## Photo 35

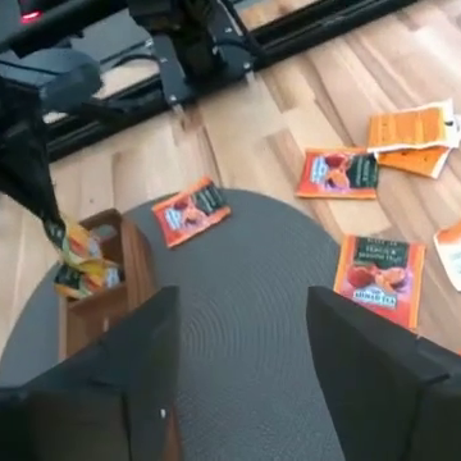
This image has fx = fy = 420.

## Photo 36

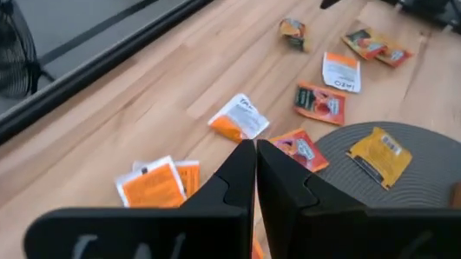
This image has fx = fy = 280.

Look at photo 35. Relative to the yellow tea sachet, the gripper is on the left.
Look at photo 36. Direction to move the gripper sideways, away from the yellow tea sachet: left.
